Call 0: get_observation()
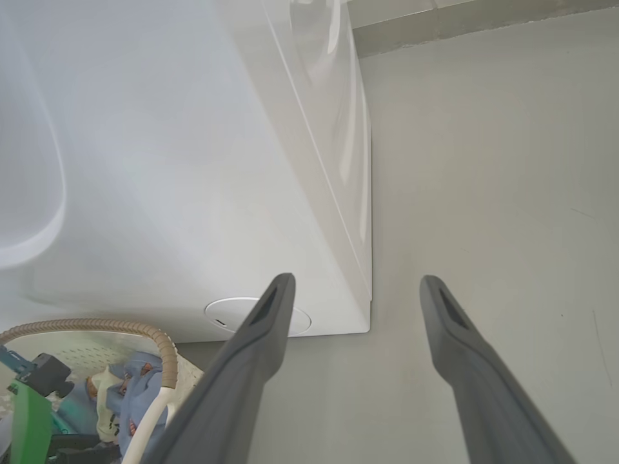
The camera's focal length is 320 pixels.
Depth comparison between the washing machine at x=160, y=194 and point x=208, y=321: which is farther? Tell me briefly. Point x=208, y=321.
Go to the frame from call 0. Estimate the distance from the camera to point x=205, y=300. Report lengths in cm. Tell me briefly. About 31.7 cm.
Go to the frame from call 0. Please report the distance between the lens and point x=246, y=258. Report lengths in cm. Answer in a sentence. It's 26.4 cm away.
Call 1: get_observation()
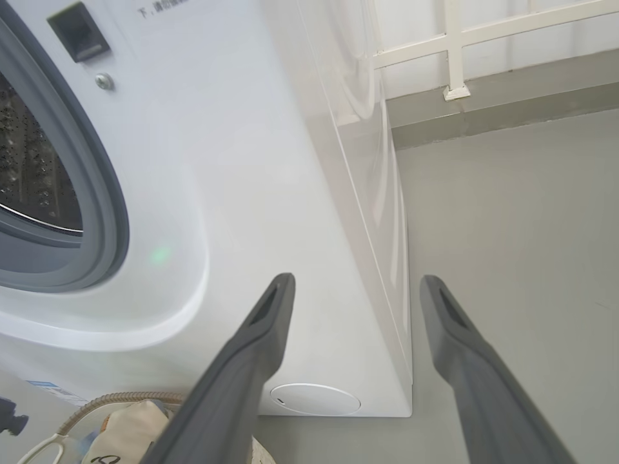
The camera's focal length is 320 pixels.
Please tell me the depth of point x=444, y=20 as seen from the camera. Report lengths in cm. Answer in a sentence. The depth is 74.2 cm.
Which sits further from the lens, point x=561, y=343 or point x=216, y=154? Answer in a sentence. Point x=561, y=343 is further.
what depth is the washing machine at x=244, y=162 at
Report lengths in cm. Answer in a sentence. It's 16.4 cm away.
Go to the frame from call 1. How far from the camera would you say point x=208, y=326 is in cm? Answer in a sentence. It's roughly 28.8 cm from the lens.
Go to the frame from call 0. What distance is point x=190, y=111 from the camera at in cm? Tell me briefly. Somewhere near 17.8 cm.
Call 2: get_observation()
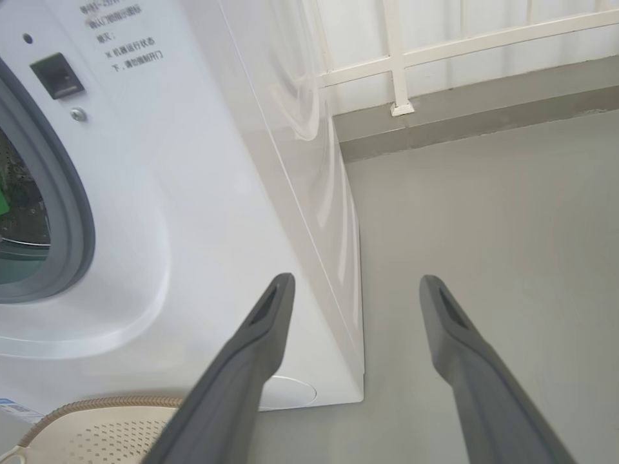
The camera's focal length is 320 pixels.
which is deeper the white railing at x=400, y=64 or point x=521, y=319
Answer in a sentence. The white railing at x=400, y=64 is further.
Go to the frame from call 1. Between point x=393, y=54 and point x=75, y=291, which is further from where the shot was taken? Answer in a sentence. That would be point x=393, y=54.
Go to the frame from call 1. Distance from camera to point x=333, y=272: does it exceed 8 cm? yes
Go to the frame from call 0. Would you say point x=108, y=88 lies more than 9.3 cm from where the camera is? yes
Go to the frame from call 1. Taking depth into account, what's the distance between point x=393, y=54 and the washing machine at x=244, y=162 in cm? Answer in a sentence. I get 78.9 cm.
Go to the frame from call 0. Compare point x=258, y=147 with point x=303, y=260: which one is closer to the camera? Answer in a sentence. Point x=258, y=147 is closer to the camera.
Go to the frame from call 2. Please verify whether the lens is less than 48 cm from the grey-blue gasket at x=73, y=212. yes
